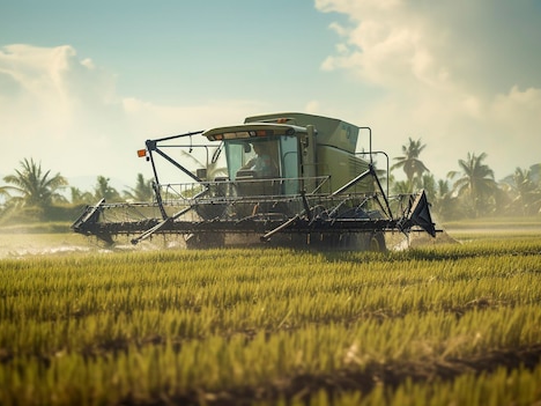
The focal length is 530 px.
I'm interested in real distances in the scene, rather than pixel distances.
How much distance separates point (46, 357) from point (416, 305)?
10.3ft

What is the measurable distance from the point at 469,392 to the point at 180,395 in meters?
1.42

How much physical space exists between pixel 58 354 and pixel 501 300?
4114mm

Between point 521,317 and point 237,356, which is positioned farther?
point 521,317

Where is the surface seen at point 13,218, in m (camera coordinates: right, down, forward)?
(-16.84, 0.99, 34.60)

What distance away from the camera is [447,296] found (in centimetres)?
514

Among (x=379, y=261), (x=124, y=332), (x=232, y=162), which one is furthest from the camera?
(x=232, y=162)

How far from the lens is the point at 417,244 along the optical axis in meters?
16.0

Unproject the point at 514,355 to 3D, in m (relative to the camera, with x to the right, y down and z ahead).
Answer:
(1.63, 1.02, 3.55)

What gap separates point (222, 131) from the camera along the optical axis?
1050 centimetres

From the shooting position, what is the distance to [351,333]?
3.56 m

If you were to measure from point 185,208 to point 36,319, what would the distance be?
7531 mm

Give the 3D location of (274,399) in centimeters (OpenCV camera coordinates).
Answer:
(2, 100, 270)

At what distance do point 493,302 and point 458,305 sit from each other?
425 millimetres

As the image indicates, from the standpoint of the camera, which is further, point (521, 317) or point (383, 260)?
point (383, 260)

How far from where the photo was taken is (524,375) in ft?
9.33

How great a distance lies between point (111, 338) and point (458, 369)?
2.26 metres

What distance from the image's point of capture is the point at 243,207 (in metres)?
10.8

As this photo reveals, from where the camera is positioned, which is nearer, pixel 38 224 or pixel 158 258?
pixel 158 258

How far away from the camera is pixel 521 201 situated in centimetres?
5475

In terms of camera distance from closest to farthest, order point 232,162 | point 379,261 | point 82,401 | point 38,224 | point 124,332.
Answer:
1. point 82,401
2. point 124,332
3. point 379,261
4. point 232,162
5. point 38,224

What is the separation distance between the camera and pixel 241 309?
4353 millimetres

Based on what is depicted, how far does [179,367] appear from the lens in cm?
287
